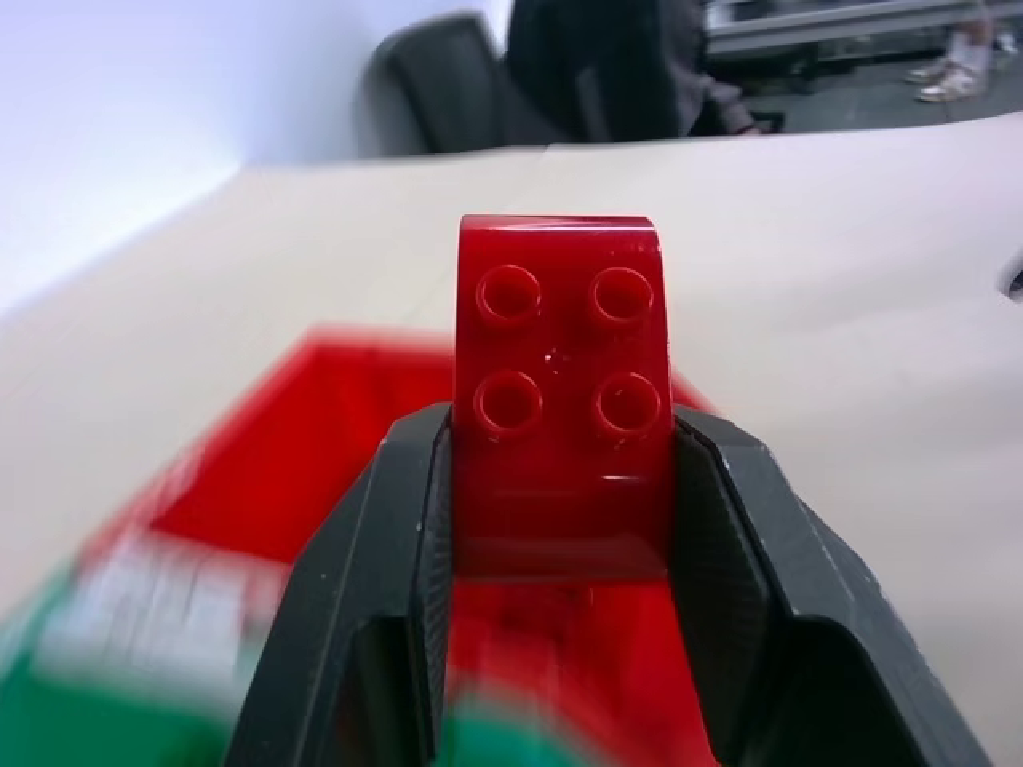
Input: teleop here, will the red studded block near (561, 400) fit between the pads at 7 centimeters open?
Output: Yes.
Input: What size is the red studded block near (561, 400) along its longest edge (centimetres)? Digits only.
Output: 5.3
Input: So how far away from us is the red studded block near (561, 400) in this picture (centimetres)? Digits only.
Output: 8.8
